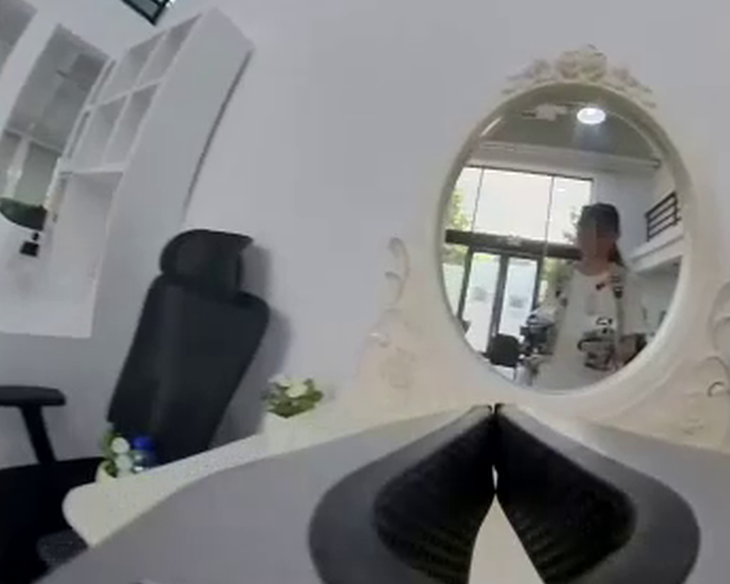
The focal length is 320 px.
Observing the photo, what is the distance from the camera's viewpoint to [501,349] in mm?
511

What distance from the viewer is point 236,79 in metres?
1.111

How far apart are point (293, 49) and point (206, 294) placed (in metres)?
0.828

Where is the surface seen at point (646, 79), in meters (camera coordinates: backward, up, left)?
(-0.368, 0.411, -0.504)

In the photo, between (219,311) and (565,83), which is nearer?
(565,83)

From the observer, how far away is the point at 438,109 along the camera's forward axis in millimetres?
618

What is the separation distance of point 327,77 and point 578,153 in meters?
0.732

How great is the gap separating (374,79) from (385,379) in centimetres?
71.1

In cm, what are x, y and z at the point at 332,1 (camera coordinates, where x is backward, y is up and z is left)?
(-92.1, 100.1, 20.1)

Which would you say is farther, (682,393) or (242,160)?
(242,160)

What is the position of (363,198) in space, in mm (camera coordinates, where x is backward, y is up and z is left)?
(-712, 205, 9)

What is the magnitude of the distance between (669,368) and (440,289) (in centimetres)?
39.9

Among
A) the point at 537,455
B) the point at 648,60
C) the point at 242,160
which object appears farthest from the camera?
the point at 242,160

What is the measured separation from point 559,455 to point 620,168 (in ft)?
1.977

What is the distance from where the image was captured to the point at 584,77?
416 millimetres

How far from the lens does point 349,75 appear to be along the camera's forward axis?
2.615 ft

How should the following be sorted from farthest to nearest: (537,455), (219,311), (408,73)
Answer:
(219,311) → (408,73) → (537,455)

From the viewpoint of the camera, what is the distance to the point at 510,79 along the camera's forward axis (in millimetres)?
489

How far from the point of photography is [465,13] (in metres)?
0.603

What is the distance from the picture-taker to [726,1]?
24.8 cm

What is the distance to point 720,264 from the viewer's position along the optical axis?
30.0 cm

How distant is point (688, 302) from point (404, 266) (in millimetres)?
487

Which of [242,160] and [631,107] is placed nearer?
[631,107]
